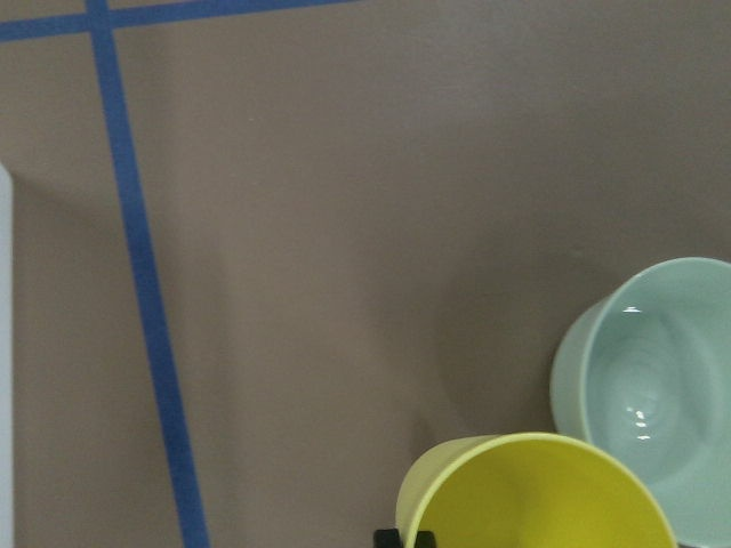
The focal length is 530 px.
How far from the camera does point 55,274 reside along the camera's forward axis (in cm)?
22.3

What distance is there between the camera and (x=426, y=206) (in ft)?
0.850

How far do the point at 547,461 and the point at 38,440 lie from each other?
0.648 ft

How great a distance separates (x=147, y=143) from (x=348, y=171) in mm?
92

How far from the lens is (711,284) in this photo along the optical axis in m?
0.245

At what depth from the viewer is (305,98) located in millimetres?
258

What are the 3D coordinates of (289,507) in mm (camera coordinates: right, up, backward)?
(-32, -97, -223)

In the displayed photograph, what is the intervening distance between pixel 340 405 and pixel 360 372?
17 millimetres

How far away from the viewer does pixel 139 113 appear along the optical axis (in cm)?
24.2

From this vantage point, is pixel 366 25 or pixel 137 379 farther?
pixel 366 25

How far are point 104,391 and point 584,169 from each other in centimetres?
25.2

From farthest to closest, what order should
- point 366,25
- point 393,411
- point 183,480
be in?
point 366,25
point 393,411
point 183,480

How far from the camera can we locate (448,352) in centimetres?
24.8

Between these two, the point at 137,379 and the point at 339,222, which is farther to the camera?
the point at 339,222

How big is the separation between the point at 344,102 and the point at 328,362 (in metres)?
0.127

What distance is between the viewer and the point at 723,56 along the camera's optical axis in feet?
1.019

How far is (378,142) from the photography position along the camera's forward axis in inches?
10.26

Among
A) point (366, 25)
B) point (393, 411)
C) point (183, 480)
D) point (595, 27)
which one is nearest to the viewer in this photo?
point (183, 480)

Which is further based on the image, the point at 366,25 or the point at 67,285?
the point at 366,25

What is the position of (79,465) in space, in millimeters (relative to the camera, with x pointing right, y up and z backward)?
(-114, -75, -211)

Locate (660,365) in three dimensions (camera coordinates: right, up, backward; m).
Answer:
(0.148, -0.045, -0.266)

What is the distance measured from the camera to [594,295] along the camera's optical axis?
0.267 metres

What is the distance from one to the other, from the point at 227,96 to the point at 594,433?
23.7cm
